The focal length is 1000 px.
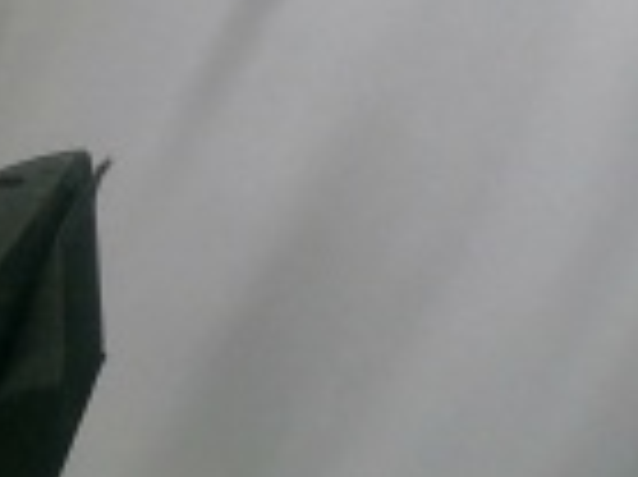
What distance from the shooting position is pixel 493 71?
7.21 inches

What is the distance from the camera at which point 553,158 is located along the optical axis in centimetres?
18.5

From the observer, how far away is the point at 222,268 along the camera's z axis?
191mm

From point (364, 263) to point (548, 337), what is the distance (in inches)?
1.46

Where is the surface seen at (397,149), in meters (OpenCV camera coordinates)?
(0.014, -0.017, 0.186)

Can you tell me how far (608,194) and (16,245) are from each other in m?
0.131

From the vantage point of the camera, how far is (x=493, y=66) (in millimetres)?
183

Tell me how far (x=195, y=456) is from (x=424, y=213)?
6.5 cm

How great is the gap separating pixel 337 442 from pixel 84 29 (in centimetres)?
9.3

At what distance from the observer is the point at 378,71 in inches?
7.25

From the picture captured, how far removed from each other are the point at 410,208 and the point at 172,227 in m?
0.045

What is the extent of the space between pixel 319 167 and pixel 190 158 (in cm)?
2.4

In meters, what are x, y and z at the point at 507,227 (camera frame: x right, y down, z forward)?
(0.035, -0.002, 0.187)

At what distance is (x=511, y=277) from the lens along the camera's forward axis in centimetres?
18.9

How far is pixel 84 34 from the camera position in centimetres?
18.6

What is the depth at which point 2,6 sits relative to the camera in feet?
0.609

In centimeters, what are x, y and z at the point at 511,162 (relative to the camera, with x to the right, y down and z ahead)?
(3.6, -1.4, 18.6)

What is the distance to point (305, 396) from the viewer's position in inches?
7.65
